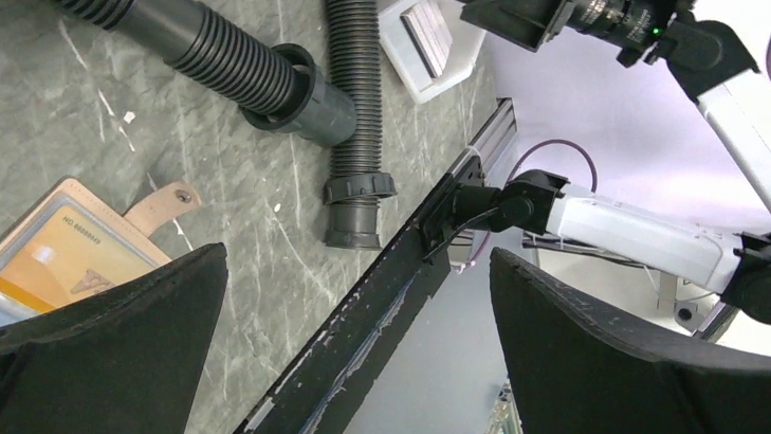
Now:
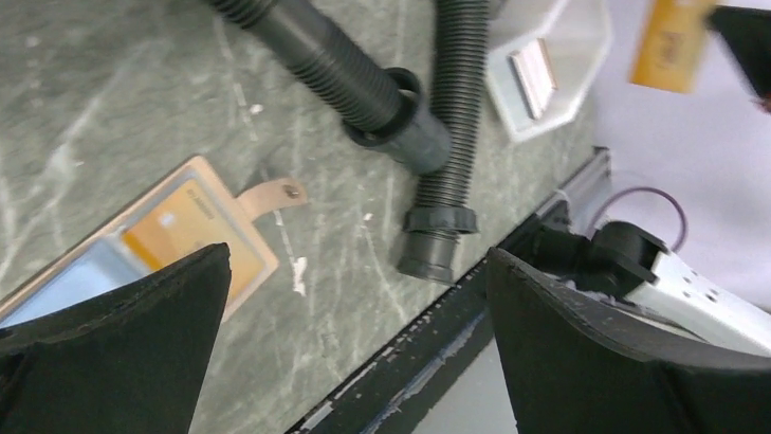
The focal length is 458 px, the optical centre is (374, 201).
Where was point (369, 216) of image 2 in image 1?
[278, 207]
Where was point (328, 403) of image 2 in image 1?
[269, 400]
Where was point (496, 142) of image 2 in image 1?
[400, 109]
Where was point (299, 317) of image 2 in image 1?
[221, 322]
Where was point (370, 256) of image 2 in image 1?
[287, 247]
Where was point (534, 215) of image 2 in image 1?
[448, 174]
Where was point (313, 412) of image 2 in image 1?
[254, 411]
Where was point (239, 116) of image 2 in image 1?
[110, 128]
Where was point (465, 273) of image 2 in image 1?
[389, 242]
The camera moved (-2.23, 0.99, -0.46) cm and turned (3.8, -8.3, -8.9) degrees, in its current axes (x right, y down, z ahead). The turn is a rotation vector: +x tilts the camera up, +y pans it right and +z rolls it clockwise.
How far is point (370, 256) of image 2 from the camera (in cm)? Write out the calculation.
Same point in image 1: (287, 247)
Lens distortion: small
Without the rotation = (287, 247) rotated by (-3.8, 8.3, 8.9) degrees = (345, 268)
Parallax in x = 345 - 370 = -25 px
Pixels from centre = 345 - 374 = -29 px
Depth = (focal length * move right - pixels from centre * move ahead) / parallax = (458 * (-2.23) - (-29) * (-0.46)) / (-25) = (-1021.34 - 13.34) / (-25) = -1034.68 / (-25) = 41.4 cm
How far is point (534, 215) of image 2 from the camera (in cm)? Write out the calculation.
Same point in image 1: (448, 174)
Lens distortion: small
Without the rotation = (448, 174) rotated by (-3.8, 8.3, 8.9) degrees = (519, 221)
Parallax in x = 519 - 534 = -15 px
Pixels from centre = 519 - 374 = 145 px
Depth = (focal length * move right - pixels from centre * move ahead) / parallax = (458 * (-2.23) - 145 * (-0.46)) / (-15) = (-1021.34 - (-66.7)) / (-15) = -954.64 / (-15) = 63.6 cm
